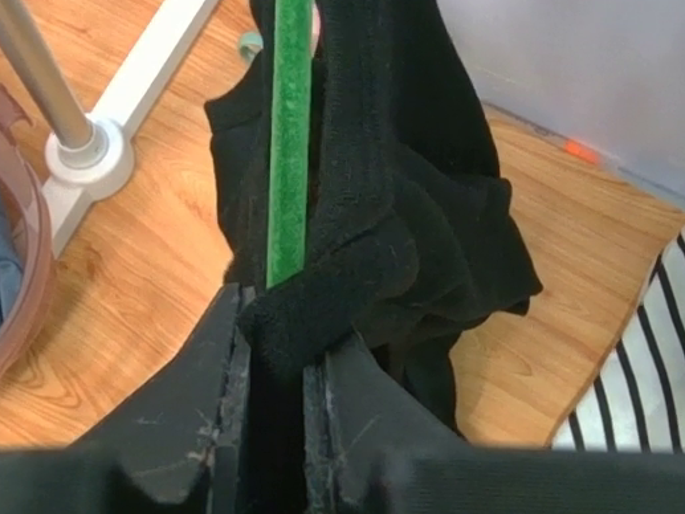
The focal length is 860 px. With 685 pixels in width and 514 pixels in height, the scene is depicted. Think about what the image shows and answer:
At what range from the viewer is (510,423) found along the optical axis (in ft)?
1.723

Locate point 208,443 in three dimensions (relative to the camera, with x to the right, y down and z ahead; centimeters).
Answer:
(-1.3, 1.8, 8.2)

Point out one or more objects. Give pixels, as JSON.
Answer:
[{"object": "green hanger bar", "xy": [298, 16]}]

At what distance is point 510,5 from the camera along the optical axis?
0.515 meters

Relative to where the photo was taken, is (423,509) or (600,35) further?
(600,35)

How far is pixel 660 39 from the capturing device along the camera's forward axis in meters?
0.476

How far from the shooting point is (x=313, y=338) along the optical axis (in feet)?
0.373

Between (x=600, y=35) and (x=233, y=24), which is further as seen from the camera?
(x=233, y=24)

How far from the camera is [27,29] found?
450mm

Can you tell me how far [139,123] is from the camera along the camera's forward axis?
616 millimetres

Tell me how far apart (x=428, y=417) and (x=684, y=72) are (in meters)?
0.455

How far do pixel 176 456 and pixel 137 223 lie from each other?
1.729 feet

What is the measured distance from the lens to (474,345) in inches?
21.44

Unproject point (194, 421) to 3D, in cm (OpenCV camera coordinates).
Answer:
(-1.5, 1.7, 8.7)

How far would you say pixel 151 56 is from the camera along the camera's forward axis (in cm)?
61.9

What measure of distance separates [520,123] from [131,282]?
290 millimetres

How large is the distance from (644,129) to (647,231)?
0.067 meters
